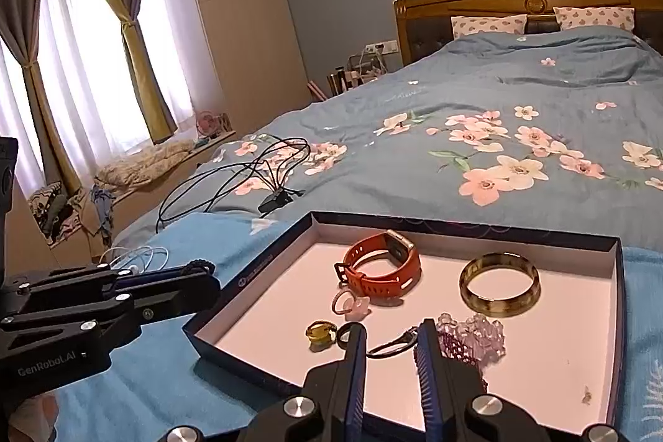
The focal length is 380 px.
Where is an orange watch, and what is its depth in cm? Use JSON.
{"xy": [388, 286], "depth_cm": 29.6}
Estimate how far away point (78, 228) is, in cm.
155.5
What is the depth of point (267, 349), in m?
0.280
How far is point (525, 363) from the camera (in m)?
0.223
